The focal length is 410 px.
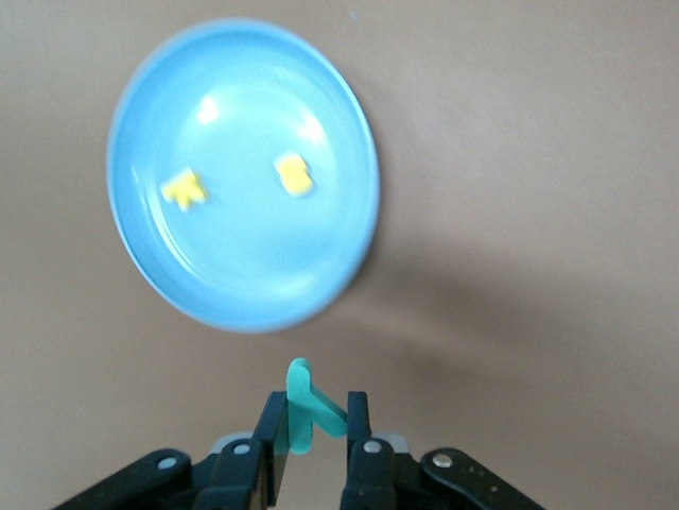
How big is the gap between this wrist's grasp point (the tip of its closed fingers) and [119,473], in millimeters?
76

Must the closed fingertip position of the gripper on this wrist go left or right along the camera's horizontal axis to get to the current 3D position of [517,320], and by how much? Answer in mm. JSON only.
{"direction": "right", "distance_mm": 121}

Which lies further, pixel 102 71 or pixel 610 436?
pixel 102 71

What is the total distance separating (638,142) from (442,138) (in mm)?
107

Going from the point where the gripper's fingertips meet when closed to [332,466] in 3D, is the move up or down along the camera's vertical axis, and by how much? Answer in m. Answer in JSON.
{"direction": "down", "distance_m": 0.095}

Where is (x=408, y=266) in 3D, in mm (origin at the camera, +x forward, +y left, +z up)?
(273, -44, -4)

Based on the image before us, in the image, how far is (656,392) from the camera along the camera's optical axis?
246mm

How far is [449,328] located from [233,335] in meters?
0.16

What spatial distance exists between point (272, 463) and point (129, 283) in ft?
0.86

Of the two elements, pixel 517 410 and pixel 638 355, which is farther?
pixel 517 410

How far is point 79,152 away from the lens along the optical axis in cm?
32.7

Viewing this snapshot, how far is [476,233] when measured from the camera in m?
0.26

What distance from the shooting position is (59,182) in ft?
1.10

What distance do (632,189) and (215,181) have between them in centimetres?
26.1

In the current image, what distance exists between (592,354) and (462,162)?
14.4 cm

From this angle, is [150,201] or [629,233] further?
[150,201]

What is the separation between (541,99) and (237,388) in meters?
0.29

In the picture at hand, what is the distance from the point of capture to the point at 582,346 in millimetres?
253

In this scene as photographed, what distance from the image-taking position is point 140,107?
28.1 cm

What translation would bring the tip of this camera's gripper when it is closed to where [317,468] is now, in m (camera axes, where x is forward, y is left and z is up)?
(0.151, 0.009, -0.098)

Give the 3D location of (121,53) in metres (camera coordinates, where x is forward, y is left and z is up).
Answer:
(0.304, 0.165, 0.153)

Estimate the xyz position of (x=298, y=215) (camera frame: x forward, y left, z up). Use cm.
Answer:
(27.6, 3.0, 3.0)

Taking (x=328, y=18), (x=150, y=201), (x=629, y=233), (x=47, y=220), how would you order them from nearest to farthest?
(x=629, y=233), (x=328, y=18), (x=150, y=201), (x=47, y=220)

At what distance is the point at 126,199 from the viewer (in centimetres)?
29.6

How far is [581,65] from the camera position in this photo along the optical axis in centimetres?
23.0

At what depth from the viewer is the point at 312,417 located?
0.496 ft

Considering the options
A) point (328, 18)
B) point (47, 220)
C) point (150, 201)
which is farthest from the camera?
point (47, 220)
